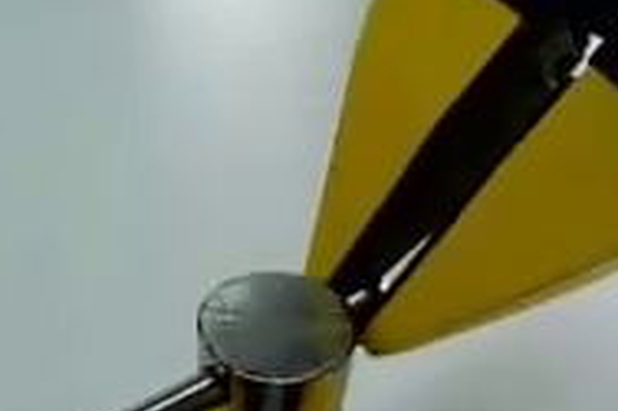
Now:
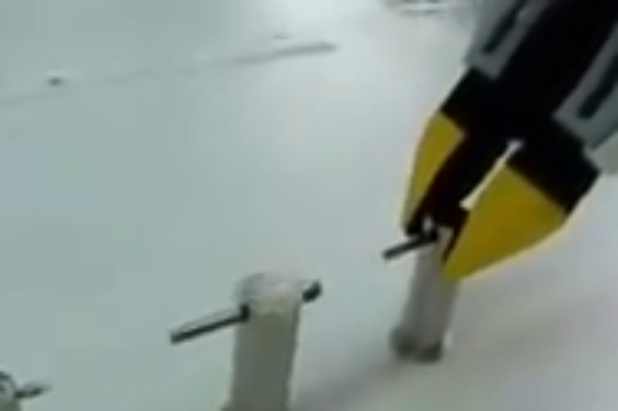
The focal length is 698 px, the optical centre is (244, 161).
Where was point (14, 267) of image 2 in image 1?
out of view
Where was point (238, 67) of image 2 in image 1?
out of view
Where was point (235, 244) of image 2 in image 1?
out of view
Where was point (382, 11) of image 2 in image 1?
out of view
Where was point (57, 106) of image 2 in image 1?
out of view
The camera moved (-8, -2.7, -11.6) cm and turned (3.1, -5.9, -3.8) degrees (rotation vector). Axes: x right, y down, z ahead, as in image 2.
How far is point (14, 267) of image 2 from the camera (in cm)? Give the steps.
Match in image 1: out of view, so can't triangulate
Depth by eye ≈ 31.1 cm
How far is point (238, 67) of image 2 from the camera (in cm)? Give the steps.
Match in image 1: out of view, so can't triangulate
Depth by eye ≈ 56.1 cm
